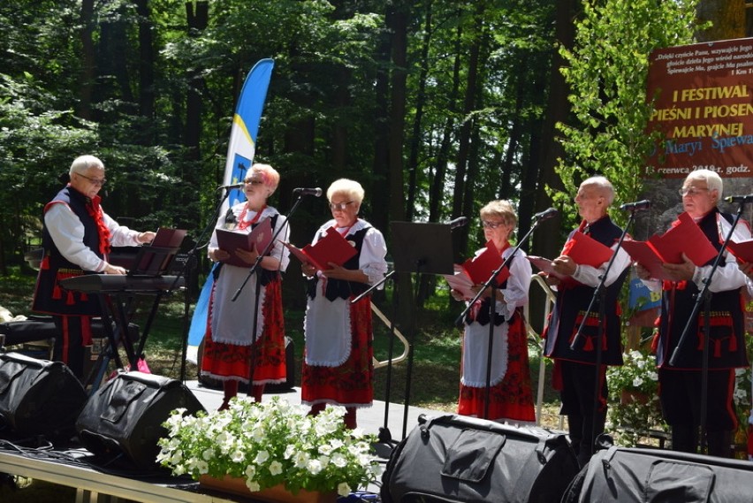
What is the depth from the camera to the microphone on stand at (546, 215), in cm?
428.9
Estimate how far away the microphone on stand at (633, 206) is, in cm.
407.8
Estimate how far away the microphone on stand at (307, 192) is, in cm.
496.9
